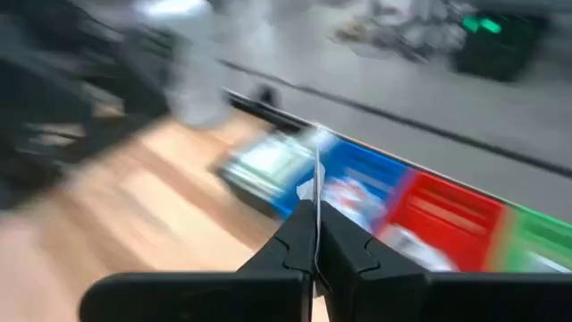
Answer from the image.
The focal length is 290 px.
Between the surface at (414,113) and the surface at (492,140), the greater distance from the camera belongs to the surface at (414,113).
The estimated depth of the surface at (405,263) from the camera is 0.2 feet.
The segment joining the surface at (414,113) and the surface at (492,140) has a length of 1.7 feet.
